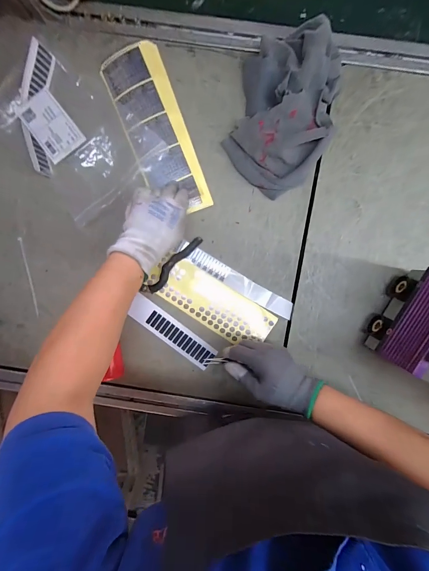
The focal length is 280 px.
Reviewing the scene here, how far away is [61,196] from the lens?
0.469m

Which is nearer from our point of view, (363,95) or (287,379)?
(287,379)

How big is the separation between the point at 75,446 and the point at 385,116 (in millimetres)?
618

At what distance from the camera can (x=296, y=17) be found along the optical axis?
0.460 meters

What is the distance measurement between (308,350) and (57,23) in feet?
2.297

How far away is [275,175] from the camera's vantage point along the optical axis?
0.452 meters

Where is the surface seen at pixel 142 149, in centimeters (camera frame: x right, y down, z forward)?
(-12.0, -22.7, 46.3)

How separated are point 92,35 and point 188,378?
2.046ft

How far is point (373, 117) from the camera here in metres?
0.461

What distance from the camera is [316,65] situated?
0.409m

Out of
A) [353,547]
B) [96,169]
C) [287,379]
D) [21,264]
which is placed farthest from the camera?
[21,264]

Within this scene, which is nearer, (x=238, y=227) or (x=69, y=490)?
(x=69, y=490)

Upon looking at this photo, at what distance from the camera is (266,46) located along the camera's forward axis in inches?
16.36

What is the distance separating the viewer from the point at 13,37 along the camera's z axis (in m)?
0.486

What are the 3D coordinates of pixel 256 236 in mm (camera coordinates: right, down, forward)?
(73, -85, 483)

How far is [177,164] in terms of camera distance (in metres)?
0.469

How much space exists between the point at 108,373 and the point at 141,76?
0.505 m

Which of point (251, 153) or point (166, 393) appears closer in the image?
point (251, 153)

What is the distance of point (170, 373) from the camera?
51.7 cm

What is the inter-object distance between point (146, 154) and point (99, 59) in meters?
0.189

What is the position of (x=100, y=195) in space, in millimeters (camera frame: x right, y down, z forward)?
(-189, -149, 458)

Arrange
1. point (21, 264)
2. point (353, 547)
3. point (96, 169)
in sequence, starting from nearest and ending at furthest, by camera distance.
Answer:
point (353, 547)
point (96, 169)
point (21, 264)

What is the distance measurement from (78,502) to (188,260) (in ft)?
1.180
